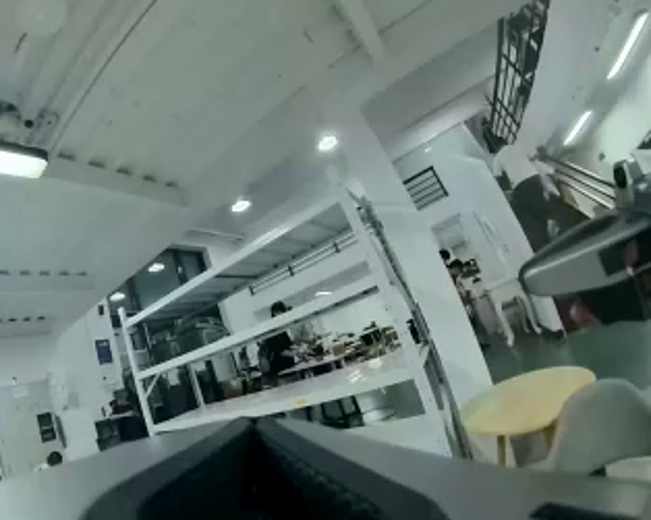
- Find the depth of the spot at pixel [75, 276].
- ~3.084 metres
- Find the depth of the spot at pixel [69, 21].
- ~0.925 metres
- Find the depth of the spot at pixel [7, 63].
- ~0.869 metres
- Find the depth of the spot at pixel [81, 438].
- ~3.359 metres
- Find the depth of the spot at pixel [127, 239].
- ~2.963 metres
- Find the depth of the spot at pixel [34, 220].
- ~1.912 metres
